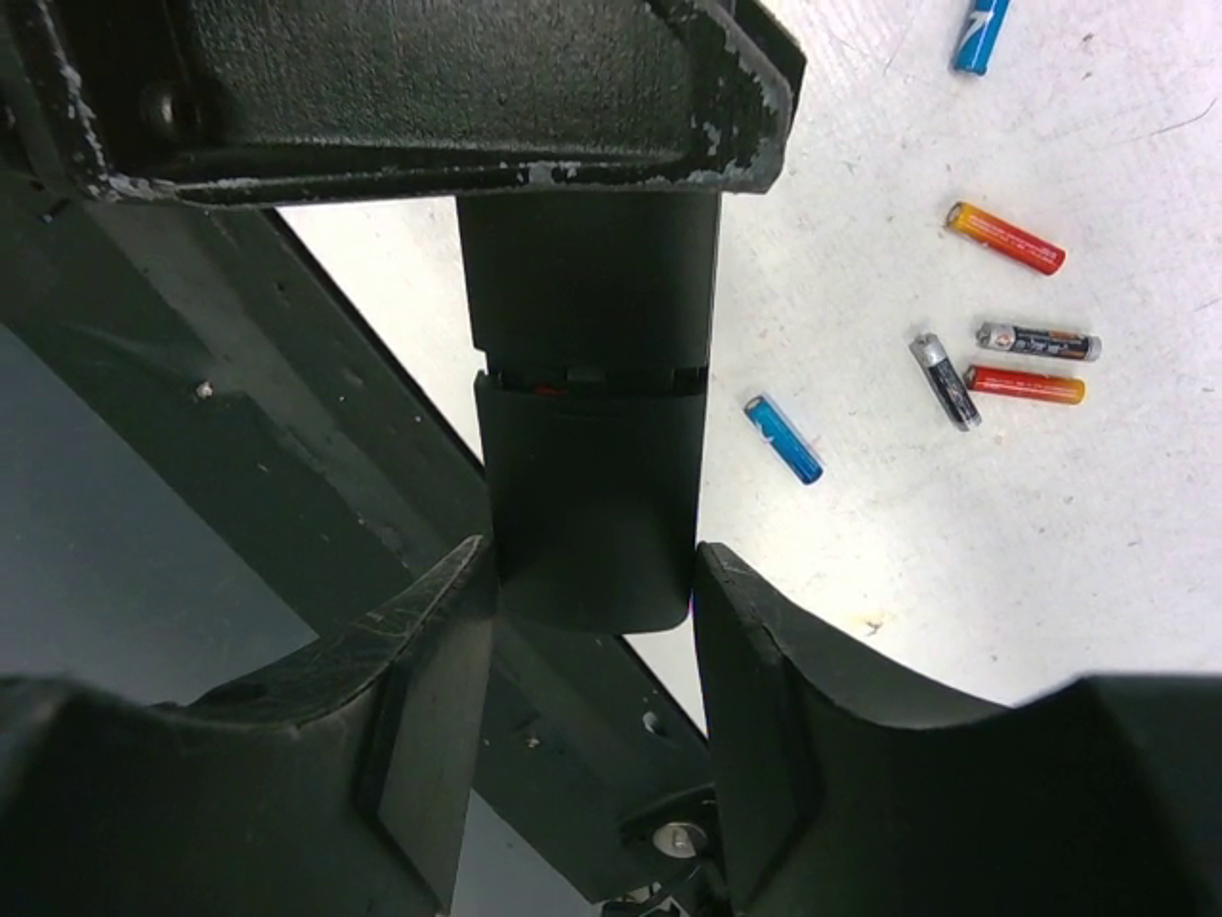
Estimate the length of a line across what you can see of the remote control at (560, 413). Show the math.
Actual size ≈ 3.9 cm
Endpoints: (478, 413), (705, 413)
Size in the image = 705 − 478 = 227 px
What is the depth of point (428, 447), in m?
0.339
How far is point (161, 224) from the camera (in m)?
0.302
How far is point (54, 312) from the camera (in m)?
0.324
